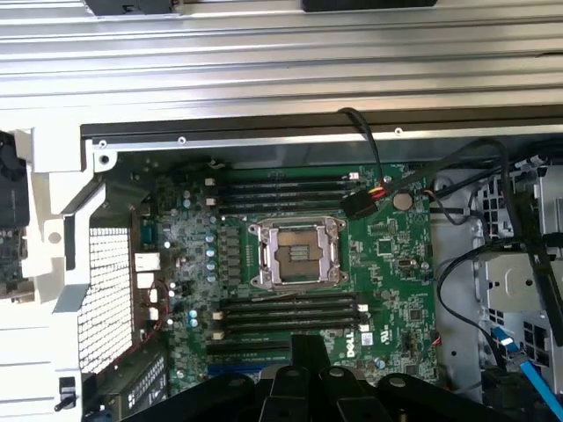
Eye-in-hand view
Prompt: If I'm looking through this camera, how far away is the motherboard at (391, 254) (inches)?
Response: 14.6in

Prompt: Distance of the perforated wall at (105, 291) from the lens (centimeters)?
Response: 28.0cm

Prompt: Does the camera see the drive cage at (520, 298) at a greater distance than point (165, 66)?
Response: nope

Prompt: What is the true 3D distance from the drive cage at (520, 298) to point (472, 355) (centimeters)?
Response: 12.6cm

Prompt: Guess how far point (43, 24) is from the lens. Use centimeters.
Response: 39.2cm

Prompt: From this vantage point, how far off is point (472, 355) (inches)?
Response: 14.9in

